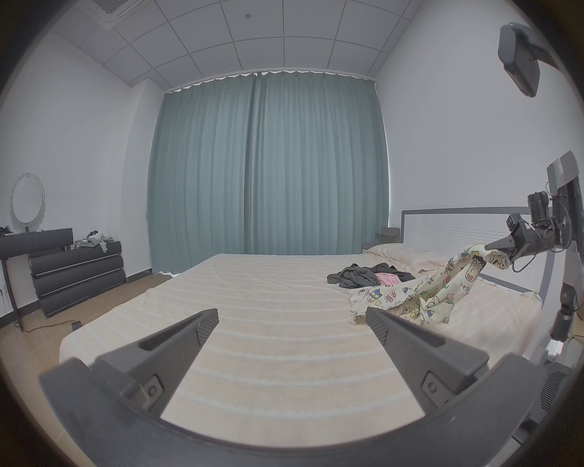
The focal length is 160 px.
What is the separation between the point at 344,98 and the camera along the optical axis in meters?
1.672

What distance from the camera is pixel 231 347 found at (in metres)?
0.355

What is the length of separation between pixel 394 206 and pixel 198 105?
2991 mm

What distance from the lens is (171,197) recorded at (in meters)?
1.779

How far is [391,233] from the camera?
1681mm

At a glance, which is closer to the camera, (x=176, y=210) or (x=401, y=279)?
(x=401, y=279)

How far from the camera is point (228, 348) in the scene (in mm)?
352

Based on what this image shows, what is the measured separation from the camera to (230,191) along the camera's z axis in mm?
1778

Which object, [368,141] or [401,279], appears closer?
[401,279]

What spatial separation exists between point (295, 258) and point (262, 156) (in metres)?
1.241

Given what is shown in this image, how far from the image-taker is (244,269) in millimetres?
1062

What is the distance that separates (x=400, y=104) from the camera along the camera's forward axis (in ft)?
4.170

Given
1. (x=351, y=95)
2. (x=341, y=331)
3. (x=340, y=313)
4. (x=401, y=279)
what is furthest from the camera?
(x=351, y=95)

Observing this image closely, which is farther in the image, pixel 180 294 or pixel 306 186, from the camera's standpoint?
pixel 306 186

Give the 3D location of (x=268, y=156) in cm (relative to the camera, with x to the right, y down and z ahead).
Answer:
(-26.4, -90.0, 173.8)

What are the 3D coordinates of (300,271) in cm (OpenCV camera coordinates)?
(6.3, 25.9, 105.5)

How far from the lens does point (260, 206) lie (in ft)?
5.867

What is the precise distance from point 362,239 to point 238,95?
2.551 meters

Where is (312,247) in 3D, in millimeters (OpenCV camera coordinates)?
(255, 172, 1839)

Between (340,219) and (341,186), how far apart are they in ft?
1.304

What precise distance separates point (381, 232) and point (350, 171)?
869 millimetres

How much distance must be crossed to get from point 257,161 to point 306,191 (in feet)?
2.259

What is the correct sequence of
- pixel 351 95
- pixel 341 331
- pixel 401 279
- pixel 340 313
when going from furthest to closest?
pixel 351 95, pixel 401 279, pixel 340 313, pixel 341 331
